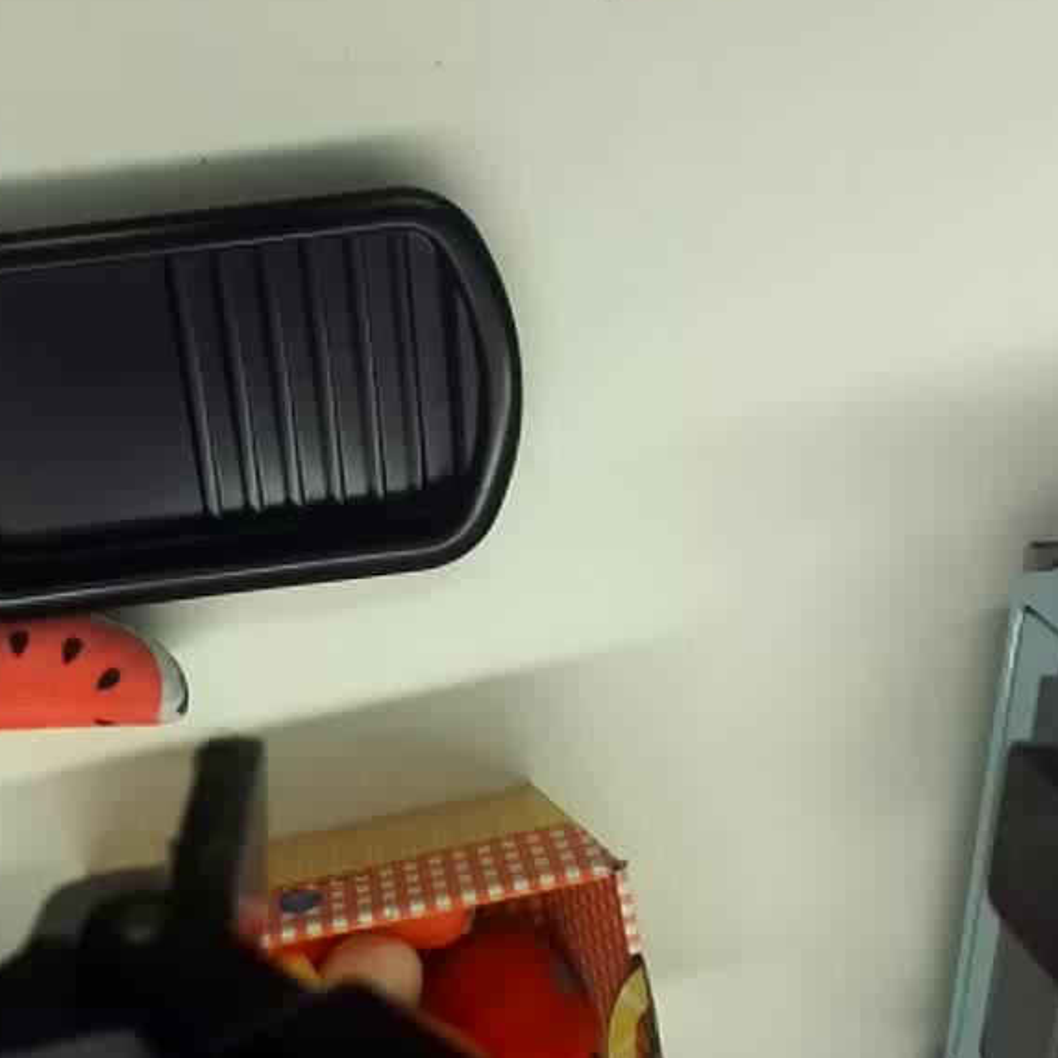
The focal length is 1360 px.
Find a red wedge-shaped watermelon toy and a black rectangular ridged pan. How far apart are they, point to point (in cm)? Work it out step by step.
Red wedge-shaped watermelon toy: pixel (13, 685), depth ~ 54.4 cm
Black rectangular ridged pan: pixel (45, 405), depth ~ 55.1 cm
Gap across the image ~ 11.4 cm
Depth gap = 55.1 - 54.4 = 0.7 cm
Distance = sqrt(gap across the image**2 + depth gap**2) = sqrt(11.4**2 + 0.7**2) = 11.4 cm
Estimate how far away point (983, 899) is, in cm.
66.2
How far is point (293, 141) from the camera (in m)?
0.52
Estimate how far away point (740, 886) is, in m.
0.67
